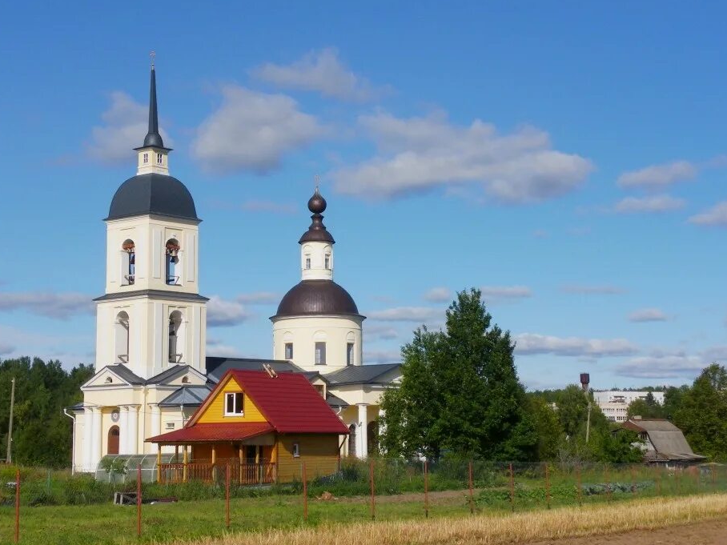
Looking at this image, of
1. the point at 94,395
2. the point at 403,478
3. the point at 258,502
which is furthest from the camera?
the point at 94,395

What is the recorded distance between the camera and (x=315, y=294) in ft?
229

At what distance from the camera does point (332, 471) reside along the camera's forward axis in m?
45.0

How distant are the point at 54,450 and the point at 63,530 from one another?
153 ft

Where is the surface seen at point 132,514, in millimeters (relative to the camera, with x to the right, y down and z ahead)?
(-5821, 6094, 27632)

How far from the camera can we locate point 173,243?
60.7 metres

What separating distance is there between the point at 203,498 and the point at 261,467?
7789mm

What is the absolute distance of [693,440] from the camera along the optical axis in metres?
66.6

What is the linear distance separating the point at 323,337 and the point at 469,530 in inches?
1846

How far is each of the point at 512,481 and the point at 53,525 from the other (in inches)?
463

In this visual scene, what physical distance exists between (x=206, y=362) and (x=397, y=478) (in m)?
27.4

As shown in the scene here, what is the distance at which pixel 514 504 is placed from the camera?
2929cm

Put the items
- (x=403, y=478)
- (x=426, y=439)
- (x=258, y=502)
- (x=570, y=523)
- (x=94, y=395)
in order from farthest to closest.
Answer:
(x=94, y=395) → (x=426, y=439) → (x=403, y=478) → (x=258, y=502) → (x=570, y=523)

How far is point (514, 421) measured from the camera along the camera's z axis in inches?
1878

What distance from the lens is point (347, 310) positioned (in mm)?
70073

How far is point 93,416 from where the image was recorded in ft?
197

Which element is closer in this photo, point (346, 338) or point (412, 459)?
point (412, 459)

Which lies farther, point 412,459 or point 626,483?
point 412,459

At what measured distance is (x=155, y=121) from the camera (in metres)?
62.2

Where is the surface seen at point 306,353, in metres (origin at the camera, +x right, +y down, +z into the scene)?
(-3.62, 5.11, 69.43)

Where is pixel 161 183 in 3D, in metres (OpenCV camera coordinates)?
(-11.23, -4.93, 60.81)

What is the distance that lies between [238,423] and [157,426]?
15.1 metres

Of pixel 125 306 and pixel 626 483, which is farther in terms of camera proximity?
pixel 125 306
